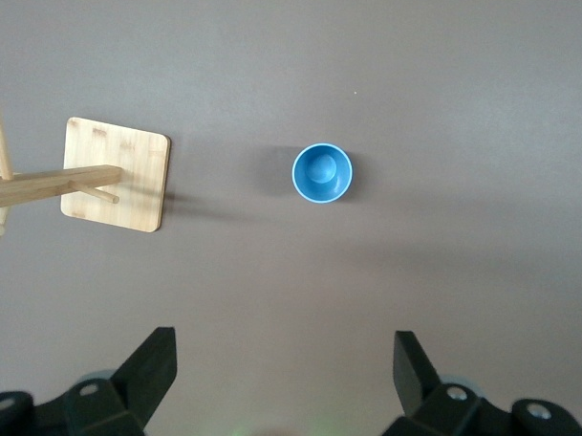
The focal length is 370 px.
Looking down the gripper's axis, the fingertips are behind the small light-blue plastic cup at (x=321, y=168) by 17 inches.
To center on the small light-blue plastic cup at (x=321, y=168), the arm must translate right.
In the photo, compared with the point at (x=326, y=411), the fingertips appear higher.
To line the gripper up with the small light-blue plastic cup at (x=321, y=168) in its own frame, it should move 1 inch to the right and 4 inches up.
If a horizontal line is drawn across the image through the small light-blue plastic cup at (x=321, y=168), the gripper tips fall below it.
